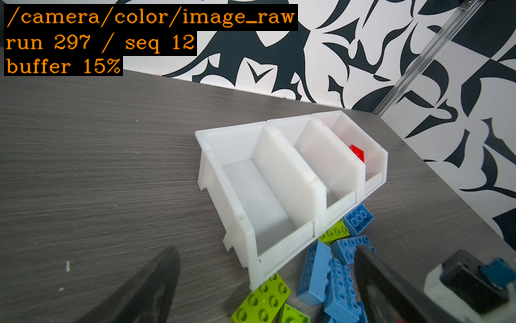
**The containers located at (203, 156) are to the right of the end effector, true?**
no

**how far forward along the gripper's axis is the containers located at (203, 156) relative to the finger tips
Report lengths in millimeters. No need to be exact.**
144 mm

